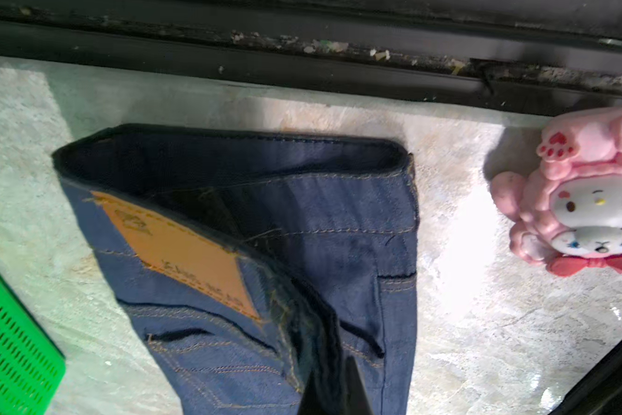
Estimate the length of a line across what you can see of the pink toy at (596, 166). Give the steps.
Real size ≈ 6.2 cm
Edge pixels: (596, 109), (597, 267)
Size in the image = √((597 − 596)² + (267 − 109)²) = 158 px
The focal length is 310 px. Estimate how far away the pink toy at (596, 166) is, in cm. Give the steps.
Distance from the camera = focal length × real size ÷ size in the image = 310 × 6.2 ÷ 158 = 12.2 cm
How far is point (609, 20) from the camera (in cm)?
14.1
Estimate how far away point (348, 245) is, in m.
0.18
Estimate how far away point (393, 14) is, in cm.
15.4
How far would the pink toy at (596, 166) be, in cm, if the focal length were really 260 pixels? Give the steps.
Distance from the camera = focal length × real size ÷ size in the image = 260 × 6.2 ÷ 158 = 10.2 cm
